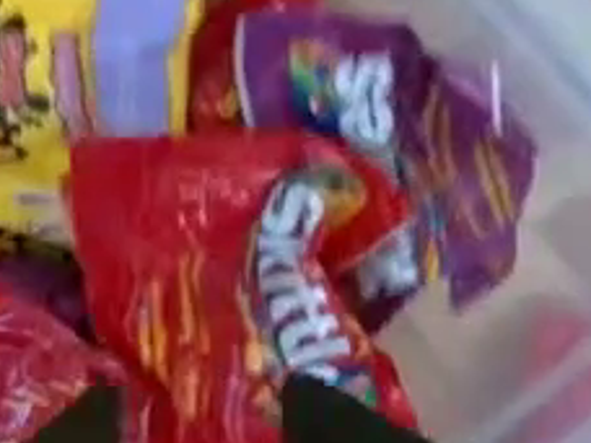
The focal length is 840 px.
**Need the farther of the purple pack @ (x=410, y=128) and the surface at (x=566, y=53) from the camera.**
surface at (x=566, y=53)

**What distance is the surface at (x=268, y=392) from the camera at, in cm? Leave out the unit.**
16.3

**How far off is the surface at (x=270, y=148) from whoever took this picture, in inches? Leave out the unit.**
6.4

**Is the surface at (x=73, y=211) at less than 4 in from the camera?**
Nope.

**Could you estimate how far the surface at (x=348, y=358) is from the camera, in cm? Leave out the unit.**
16.4

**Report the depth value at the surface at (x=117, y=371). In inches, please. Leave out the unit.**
6.3

